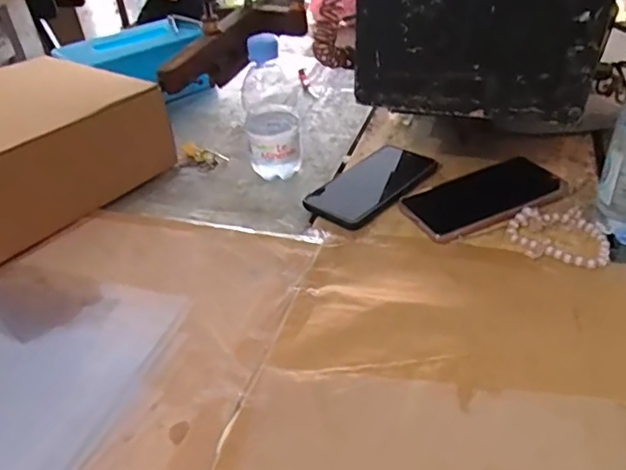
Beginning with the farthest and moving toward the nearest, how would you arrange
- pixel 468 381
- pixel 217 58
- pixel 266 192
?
pixel 217 58, pixel 266 192, pixel 468 381

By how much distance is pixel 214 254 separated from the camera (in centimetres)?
51.4

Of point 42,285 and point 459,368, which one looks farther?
point 42,285

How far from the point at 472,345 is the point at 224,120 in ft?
1.690

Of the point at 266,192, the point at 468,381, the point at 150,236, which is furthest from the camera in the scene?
the point at 266,192

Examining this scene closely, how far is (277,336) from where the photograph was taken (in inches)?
16.67

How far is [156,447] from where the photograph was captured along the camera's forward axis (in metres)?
0.354

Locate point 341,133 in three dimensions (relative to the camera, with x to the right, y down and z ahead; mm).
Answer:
(38, -138, 712)

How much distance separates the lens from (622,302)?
16.58 inches

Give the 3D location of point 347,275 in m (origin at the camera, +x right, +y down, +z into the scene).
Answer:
(0.031, 0.037, 0.477)

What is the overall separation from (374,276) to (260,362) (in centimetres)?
13.4

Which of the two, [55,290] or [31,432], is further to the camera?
[31,432]

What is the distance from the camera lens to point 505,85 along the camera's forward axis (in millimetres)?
452

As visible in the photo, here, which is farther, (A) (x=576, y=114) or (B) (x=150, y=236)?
(B) (x=150, y=236)

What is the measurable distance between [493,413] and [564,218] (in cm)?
24.2

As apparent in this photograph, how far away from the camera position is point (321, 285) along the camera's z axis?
466 millimetres

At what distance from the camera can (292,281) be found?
47.1cm

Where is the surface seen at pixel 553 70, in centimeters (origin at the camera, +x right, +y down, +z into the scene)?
(19.9, -13.6, 43.3)

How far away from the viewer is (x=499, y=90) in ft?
1.495

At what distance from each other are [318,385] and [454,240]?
210 mm

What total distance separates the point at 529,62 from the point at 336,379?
0.301m

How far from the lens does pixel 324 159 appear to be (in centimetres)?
66.2

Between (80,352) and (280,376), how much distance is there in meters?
0.396
